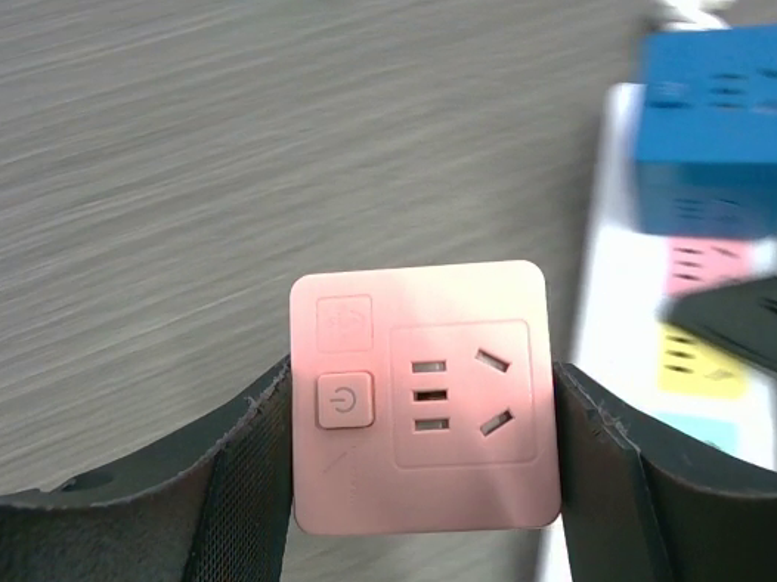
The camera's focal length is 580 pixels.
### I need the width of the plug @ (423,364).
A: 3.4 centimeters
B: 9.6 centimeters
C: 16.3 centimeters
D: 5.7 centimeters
D

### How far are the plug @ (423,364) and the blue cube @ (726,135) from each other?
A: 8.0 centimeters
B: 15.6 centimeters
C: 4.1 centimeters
B

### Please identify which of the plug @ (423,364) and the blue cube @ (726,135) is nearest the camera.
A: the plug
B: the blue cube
A

